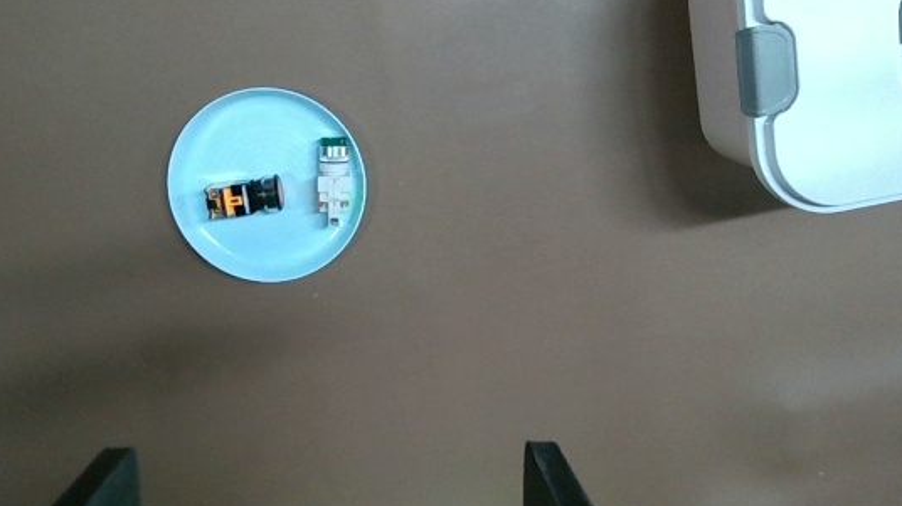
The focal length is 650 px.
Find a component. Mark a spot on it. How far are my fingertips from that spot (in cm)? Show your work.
Where the fingertips would meet: pixel (336, 458), depth ≈ 16.4 cm
Component: pixel (332, 184), depth ≈ 59.2 cm
Forward = object depth - fingertip depth = 59.2 - 16.4 = 42.8 cm
Right of the fingertips ≈ -3.1 cm
Down from the fingertips ≈ -8.7 cm
Distance = √(forward² + right² + down²) = √(42.8² + (-3.1)² + (-8.7)²) = 43.8 cm
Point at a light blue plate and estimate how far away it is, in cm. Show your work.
Location: (254, 133)
Opposite edges: (196, 114), (337, 254)
Span in the image = √((337 - 196)² + (254 - 114)²) = 199 px
Physical span ≈ 18.5 cm
Depth = focal length × physical span / span in the image = 650 × 18.5 / 199 = 60.4 cm
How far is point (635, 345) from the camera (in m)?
0.671
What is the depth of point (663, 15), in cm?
60.2
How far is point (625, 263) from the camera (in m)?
0.652
